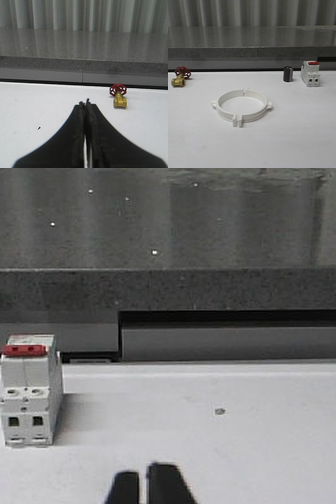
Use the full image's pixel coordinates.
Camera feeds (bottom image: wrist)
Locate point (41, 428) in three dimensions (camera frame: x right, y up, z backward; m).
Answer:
(-0.091, -0.066, -0.444)

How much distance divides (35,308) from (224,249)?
0.184m

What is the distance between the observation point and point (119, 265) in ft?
1.809

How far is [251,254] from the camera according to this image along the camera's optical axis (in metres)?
0.577

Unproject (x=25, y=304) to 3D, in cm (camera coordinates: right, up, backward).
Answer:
(-12.6, 2.8, -55.2)

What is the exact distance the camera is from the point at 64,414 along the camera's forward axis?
492mm

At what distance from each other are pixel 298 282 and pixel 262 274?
0.103 feet

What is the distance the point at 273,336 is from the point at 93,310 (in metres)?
0.164

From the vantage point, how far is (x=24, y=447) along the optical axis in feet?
1.478

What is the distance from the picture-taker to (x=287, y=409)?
0.504 meters

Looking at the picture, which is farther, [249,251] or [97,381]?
[249,251]

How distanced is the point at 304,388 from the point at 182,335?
0.383 feet

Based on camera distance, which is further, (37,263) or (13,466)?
(37,263)

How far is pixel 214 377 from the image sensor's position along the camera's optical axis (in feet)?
1.801

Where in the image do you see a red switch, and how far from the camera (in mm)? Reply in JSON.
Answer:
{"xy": [30, 391], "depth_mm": 441}

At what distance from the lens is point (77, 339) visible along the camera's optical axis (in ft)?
1.875

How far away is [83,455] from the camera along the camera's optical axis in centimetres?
44.4

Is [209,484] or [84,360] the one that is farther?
[84,360]
